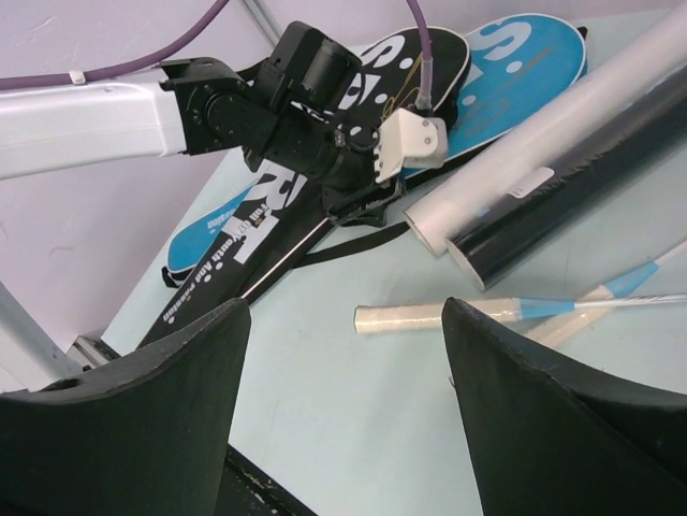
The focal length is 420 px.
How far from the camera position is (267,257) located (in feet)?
1.927

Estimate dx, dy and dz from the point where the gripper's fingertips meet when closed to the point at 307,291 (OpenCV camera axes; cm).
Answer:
(-5.3, 2.4, 40.9)

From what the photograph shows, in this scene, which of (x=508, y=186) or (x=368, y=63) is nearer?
(x=508, y=186)

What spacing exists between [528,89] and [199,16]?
0.635 meters

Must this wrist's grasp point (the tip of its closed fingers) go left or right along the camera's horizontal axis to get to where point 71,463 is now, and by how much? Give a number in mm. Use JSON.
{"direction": "left", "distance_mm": 38}

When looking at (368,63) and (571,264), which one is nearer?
(571,264)

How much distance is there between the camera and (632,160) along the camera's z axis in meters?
0.388

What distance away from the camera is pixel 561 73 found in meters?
0.505

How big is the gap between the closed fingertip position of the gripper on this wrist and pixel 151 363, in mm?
74

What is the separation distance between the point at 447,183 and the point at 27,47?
0.647m

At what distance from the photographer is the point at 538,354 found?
9.3cm

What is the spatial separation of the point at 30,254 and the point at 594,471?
2.721 ft

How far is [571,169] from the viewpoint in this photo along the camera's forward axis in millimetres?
389

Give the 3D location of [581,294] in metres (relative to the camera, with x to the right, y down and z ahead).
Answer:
(0.219, 0.031, 0.393)

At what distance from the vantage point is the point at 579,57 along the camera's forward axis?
502 millimetres

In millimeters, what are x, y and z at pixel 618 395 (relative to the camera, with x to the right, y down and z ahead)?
(43, 21, 66)

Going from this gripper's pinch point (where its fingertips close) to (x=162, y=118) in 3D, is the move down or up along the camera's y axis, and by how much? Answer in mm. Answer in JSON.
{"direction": "up", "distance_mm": 124}

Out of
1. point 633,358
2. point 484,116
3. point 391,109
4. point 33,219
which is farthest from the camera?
point 33,219

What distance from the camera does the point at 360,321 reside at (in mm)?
435

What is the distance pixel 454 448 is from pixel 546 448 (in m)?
0.342

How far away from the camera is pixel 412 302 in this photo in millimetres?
475

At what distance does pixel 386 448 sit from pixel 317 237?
0.936 feet

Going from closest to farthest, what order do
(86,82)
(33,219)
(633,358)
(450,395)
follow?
1. (86,82)
2. (633,358)
3. (450,395)
4. (33,219)

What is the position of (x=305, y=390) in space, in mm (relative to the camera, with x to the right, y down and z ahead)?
(-50, 150, 486)

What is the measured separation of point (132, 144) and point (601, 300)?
40.4 cm

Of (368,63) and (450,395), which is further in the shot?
(368,63)

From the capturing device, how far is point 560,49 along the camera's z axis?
1.725 ft
